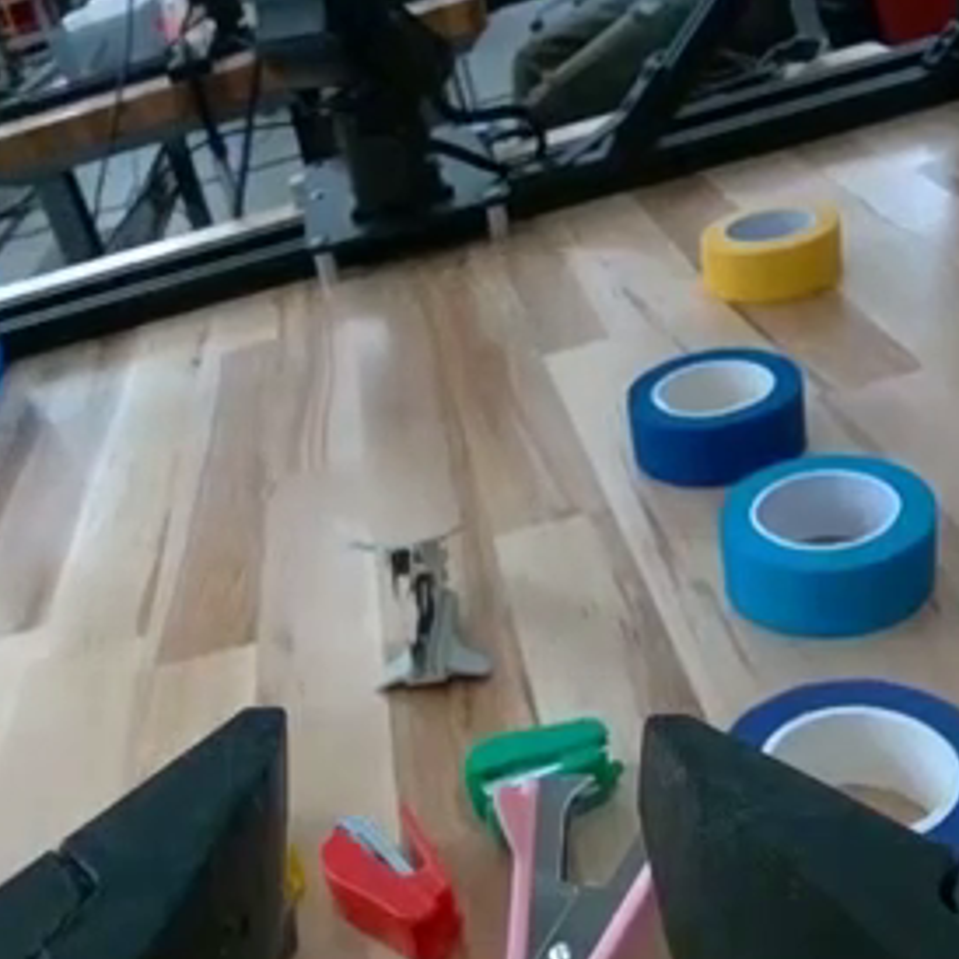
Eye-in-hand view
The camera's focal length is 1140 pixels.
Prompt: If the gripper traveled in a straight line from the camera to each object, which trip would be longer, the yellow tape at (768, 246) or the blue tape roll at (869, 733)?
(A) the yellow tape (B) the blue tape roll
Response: A

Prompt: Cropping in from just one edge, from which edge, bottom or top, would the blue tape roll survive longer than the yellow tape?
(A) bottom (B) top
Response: B

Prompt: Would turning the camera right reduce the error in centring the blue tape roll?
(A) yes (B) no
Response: A

